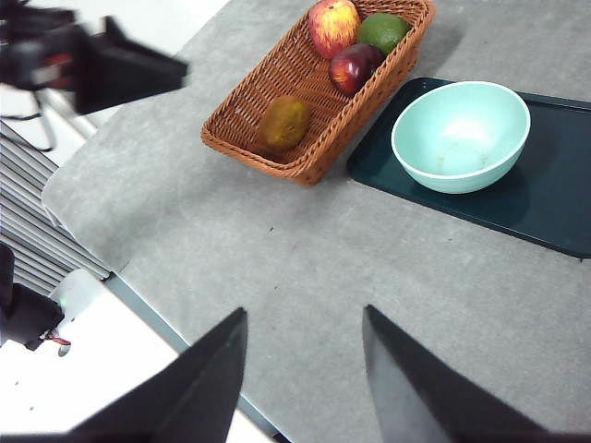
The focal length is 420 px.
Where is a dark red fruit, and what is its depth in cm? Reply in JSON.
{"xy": [354, 67], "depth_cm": 48.8}
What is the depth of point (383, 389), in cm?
9.9
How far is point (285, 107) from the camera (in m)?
0.495
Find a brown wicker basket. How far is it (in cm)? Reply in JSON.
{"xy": [277, 83], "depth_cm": 57.8}
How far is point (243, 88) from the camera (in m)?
0.553
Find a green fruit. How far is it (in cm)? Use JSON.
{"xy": [383, 29], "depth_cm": 50.2}
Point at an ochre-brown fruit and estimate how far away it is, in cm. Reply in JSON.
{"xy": [283, 122], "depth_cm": 49.3}
